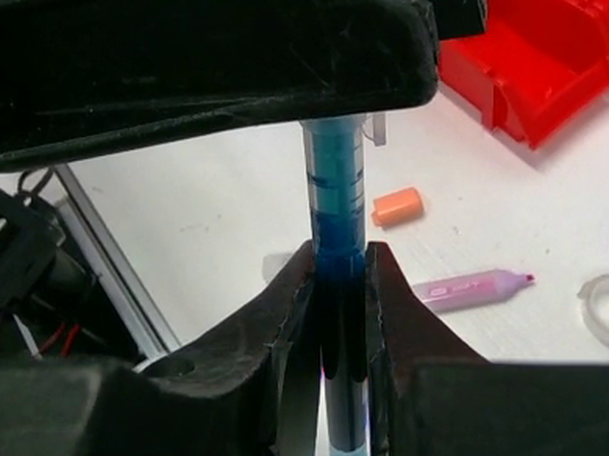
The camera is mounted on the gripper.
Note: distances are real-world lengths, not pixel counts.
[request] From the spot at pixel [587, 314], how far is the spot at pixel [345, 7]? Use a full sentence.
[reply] The straight-line distance between the spot at pixel [587, 314] and the spot at pixel [345, 7] is 43.5 cm.
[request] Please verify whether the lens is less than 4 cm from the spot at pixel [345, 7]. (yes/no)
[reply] no
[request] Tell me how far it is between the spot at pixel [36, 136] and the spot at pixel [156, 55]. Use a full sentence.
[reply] The real-world distance between the spot at pixel [36, 136] and the spot at pixel [156, 55] is approximately 2.8 cm.
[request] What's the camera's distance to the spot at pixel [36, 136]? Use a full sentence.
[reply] By my estimate, the spot at pixel [36, 136] is 10.3 cm from the camera.
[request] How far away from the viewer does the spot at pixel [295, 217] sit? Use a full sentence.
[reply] By my estimate, the spot at pixel [295, 217] is 56.0 cm from the camera.
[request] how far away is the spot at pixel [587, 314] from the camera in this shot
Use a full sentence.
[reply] The spot at pixel [587, 314] lies at roughly 44.6 cm from the camera.
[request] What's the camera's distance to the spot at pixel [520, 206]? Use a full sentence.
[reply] The camera sees the spot at pixel [520, 206] at a depth of 51.2 cm.
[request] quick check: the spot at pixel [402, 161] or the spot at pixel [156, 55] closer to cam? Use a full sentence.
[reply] Comparing the spot at pixel [402, 161] and the spot at pixel [156, 55], the smaller distance from the camera belongs to the spot at pixel [156, 55].
